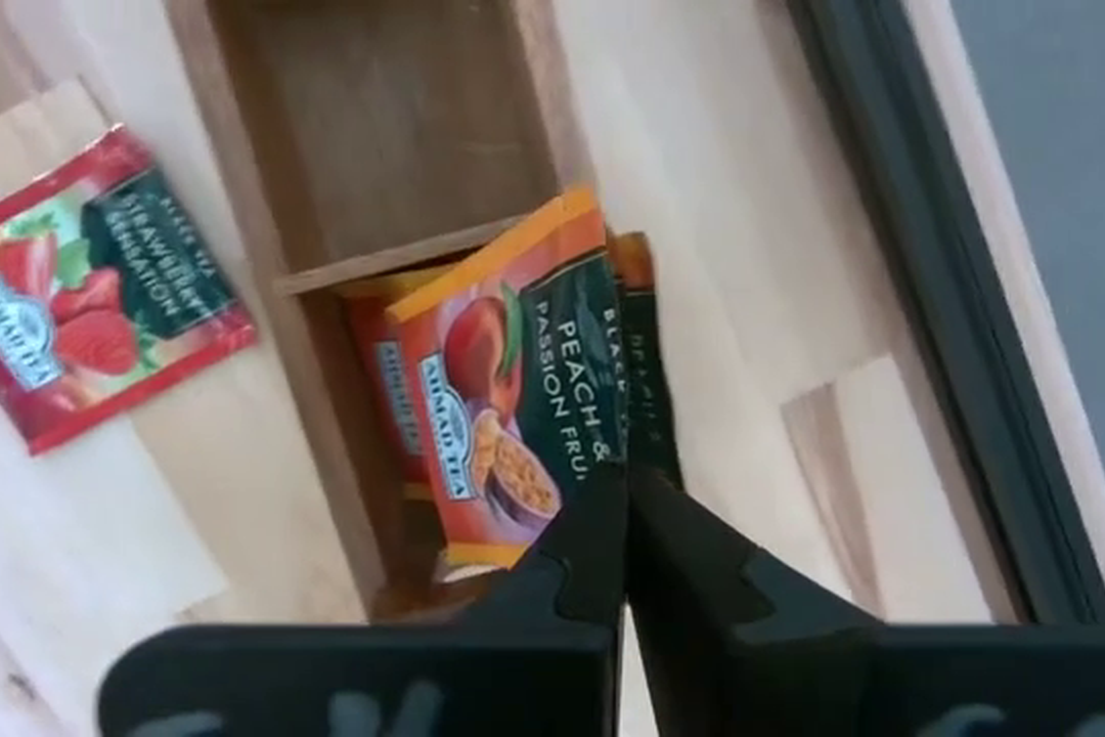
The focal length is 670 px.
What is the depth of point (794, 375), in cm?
20.7
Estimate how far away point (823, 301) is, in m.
0.204
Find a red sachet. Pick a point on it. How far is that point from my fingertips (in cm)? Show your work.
Where the fingertips would meet: pixel (621, 488), depth ≈ 10.9 cm
Red sachet: pixel (76, 277), depth ≈ 18.1 cm
Forward = object depth - fingertip depth = 18.1 - 10.9 = 7.2 cm
Right of the fingertips ≈ -14.2 cm
Down from the fingertips ≈ -4.5 cm
Distance = √(forward² + right² + down²) = √(7.2² + (-14.2)² + (-4.5)²) = 16.5 cm
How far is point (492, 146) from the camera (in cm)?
18.8
